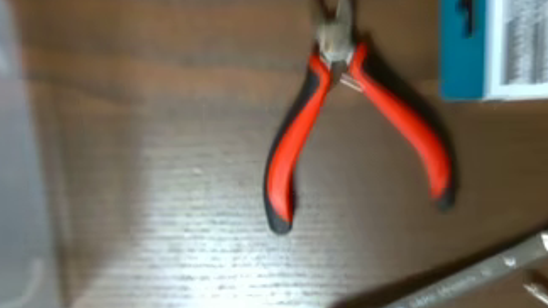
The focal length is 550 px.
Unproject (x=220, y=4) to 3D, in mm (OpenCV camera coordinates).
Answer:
(-21, -61, 229)

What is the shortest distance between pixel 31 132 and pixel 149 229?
66 millimetres

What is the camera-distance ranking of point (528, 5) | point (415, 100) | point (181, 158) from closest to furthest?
point (528, 5) < point (415, 100) < point (181, 158)

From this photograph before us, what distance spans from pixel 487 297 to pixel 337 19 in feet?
0.487

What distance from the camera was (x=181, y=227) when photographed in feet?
0.855

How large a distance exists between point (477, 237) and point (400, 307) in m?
0.050

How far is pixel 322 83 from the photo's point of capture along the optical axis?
22.7 centimetres

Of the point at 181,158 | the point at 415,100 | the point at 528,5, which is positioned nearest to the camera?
the point at 528,5

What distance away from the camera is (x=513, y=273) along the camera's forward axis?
0.248m

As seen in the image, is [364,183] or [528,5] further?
[364,183]

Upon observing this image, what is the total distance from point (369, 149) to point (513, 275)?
93 mm

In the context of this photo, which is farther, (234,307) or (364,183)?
(234,307)

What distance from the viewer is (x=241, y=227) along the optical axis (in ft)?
0.844

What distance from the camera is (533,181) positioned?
0.767 ft

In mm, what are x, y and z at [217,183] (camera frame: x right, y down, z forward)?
(-24, 13, 252)

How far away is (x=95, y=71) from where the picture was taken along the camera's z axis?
244 mm

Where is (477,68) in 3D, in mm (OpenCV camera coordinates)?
(78, -33, 201)

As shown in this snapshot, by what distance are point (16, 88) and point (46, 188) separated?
46 mm

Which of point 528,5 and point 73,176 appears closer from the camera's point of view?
point 528,5

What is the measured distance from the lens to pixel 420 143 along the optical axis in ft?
0.745

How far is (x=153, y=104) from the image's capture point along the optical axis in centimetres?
24.5

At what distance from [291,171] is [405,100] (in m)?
0.057

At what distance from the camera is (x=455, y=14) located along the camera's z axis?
0.650 ft
